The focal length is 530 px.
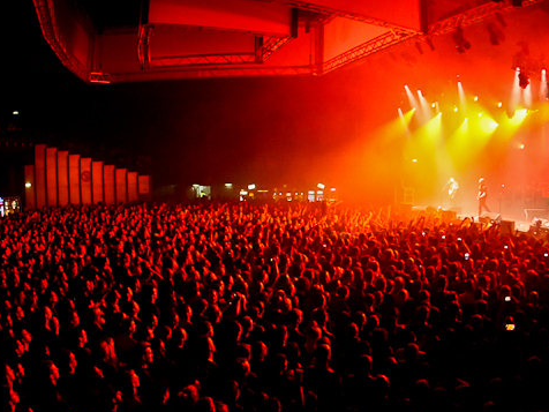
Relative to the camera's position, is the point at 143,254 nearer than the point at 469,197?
Yes

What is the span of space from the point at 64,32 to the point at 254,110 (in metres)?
11.2

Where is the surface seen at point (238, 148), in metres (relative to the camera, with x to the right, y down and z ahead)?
(-1.47, -2.39, 22.64)

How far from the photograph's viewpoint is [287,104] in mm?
21827

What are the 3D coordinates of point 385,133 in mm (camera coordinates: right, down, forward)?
(4439, -2891, 20971)

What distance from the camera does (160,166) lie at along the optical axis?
2312 centimetres

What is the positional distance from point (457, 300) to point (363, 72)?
14.1 meters

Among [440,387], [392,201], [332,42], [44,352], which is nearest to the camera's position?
[440,387]

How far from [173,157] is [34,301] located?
17973mm

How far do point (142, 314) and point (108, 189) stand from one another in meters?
17.2

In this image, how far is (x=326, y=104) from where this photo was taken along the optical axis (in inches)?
845

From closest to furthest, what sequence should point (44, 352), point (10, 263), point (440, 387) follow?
point (440, 387), point (44, 352), point (10, 263)

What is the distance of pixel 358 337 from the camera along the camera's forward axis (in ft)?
14.3

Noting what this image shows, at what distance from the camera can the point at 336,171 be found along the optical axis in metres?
21.8

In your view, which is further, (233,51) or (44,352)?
(233,51)

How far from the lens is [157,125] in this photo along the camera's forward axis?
22914mm

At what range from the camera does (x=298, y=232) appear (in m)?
9.78

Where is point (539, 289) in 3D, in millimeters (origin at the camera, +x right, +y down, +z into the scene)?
(3193, 1000, 6075)

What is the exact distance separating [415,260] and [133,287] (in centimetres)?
371

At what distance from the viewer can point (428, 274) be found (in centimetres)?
679

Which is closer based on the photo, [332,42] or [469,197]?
[332,42]

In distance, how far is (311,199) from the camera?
21476 millimetres

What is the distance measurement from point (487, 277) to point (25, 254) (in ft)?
20.8
